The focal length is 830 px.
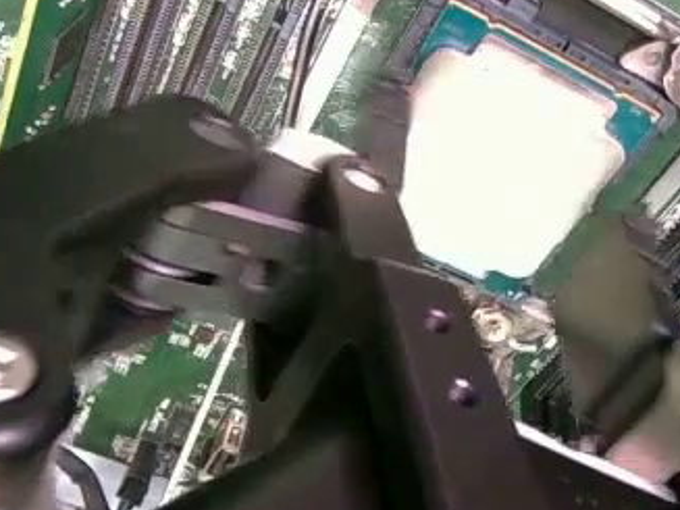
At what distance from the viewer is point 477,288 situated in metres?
0.179

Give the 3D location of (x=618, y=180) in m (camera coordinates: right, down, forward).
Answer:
(0.056, -0.015, 0.160)

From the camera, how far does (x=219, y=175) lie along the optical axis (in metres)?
0.101

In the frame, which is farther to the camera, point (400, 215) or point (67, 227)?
point (400, 215)

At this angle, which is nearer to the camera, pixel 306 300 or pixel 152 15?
pixel 306 300

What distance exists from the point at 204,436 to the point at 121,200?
0.155 metres

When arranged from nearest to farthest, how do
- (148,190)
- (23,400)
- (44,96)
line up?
1. (23,400)
2. (148,190)
3. (44,96)

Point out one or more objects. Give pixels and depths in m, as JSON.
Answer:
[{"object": "cpu", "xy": [504, 146], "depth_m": 0.152}]

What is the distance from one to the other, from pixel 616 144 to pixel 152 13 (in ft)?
0.288

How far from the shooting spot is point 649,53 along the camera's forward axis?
14.3 centimetres

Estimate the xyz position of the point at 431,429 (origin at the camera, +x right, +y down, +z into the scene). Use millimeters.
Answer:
(8, 15, 71)

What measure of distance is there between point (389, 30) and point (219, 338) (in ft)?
0.306

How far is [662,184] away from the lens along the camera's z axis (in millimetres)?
160

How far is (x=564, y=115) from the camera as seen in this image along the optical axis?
147 millimetres

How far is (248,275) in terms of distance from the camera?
10.4 cm

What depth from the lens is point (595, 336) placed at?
4.91 inches

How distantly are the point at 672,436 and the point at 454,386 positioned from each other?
38 mm

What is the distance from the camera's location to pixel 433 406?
0.074 meters
